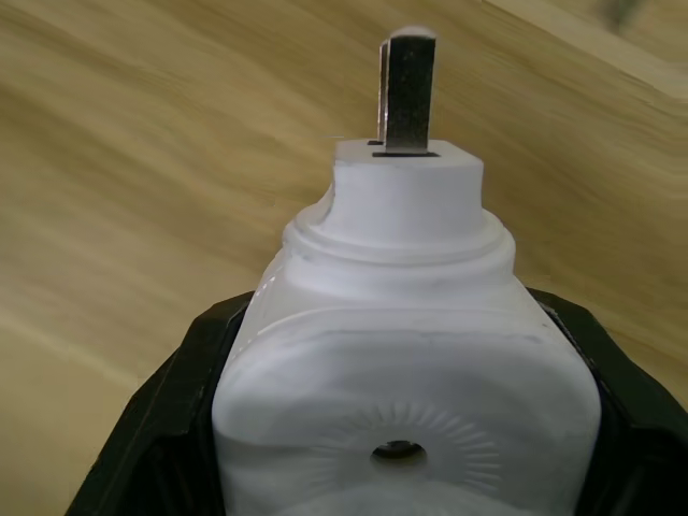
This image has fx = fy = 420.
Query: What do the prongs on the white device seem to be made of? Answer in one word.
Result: Metal
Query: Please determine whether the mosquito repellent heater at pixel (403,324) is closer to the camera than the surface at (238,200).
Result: yep
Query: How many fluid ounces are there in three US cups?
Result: Three US cups hold 24 US fluid ounces.
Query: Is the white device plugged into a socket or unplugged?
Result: It is unplugged, with its prongs exposed.
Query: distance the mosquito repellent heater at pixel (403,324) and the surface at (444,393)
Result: 1.1 cm
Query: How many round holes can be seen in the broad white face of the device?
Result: Just one
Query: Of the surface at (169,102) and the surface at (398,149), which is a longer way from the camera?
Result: the surface at (169,102)
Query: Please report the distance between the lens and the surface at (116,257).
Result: 13.0 cm
